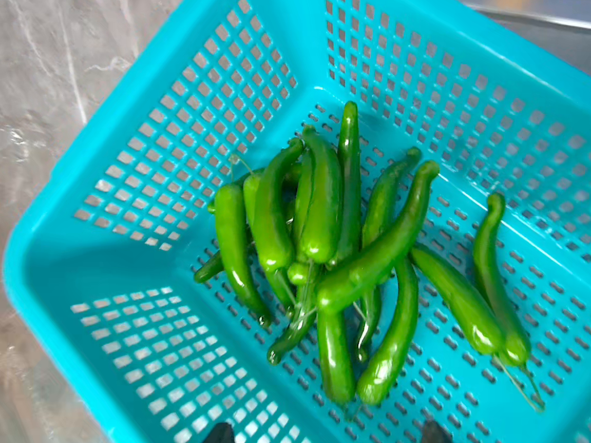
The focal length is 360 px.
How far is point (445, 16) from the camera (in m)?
0.175
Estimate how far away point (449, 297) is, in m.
0.219
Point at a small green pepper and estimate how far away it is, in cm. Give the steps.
Pixel: (387, 363)
Opposite edges: (371, 404), (414, 271)
Apparent size = sqrt((414 - 371)^2 + (404 - 271)^2) = 140 px
True size ≈ 8.5 cm
Depth = focal length * true size / apparent size = 360 * 8.5 / 140 = 21.9 cm
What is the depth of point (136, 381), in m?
0.195
